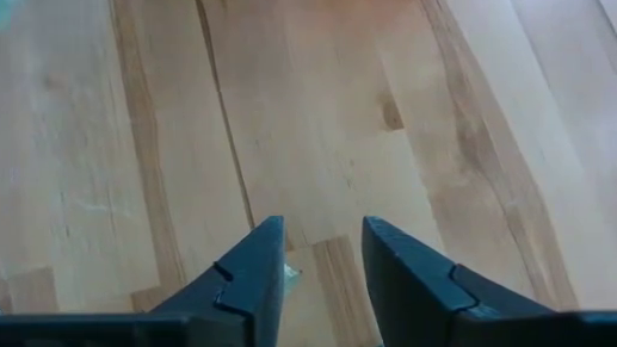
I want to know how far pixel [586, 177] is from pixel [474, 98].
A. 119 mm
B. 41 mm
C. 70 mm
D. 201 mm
C.

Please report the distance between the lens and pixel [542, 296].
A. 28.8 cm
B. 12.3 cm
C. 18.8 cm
C.

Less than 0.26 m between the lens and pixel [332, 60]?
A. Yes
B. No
A.

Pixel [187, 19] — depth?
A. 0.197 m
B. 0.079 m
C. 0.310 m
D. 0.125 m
A.

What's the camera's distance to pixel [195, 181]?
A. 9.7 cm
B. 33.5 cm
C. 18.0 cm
C.

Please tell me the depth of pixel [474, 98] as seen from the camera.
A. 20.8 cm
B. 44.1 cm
A.

